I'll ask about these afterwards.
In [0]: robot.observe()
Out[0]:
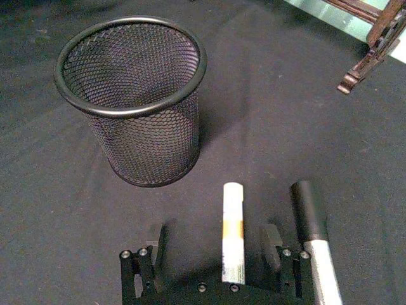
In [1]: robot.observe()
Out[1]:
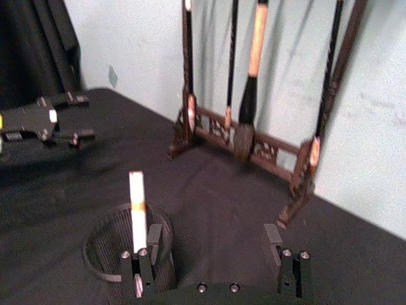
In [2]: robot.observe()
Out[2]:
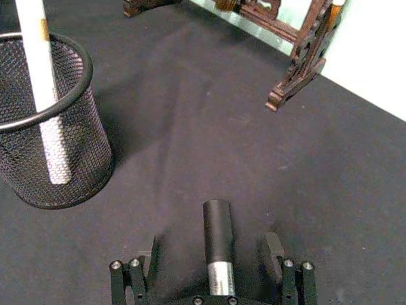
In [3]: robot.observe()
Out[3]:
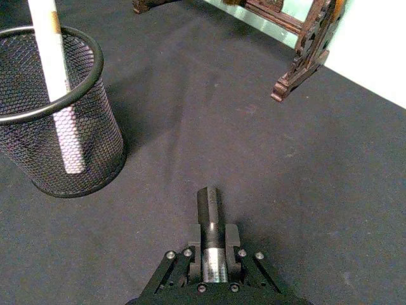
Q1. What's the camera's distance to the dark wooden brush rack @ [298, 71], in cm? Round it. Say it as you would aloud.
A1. Twenty-seven centimetres.

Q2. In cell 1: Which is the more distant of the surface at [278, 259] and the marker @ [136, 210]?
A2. The marker @ [136, 210].

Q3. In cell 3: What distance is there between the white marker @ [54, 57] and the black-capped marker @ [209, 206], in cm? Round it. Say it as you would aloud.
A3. Fourteen centimetres.

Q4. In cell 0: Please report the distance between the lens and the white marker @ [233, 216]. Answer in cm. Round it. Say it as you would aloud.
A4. Eighteen centimetres.

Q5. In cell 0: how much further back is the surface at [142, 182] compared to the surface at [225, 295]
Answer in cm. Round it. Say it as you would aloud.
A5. Ten centimetres.

